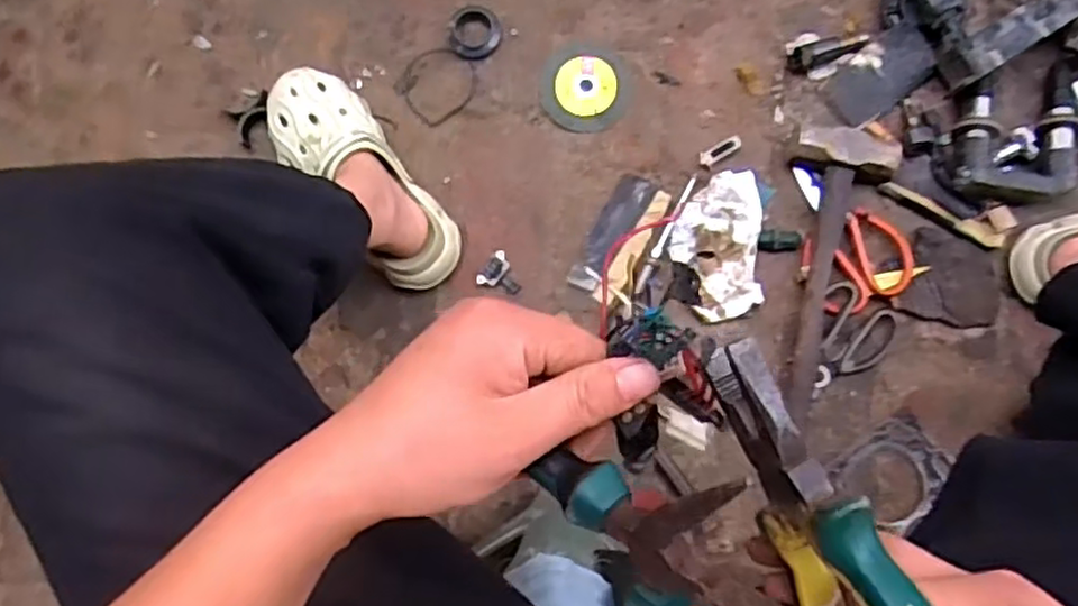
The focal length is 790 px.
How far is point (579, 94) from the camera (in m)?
0.86
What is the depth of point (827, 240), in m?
0.79
